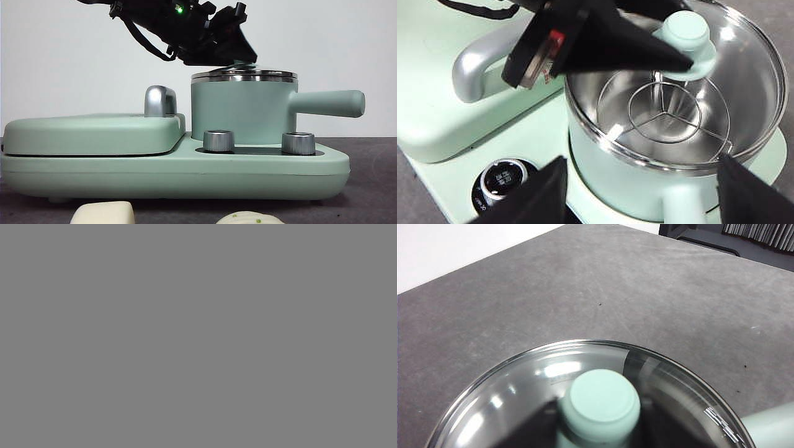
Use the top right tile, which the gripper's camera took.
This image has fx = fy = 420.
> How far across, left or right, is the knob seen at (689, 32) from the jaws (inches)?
Probably 1.2 inches right.
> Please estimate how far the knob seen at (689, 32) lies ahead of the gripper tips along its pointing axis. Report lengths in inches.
I'd say 6.0 inches.
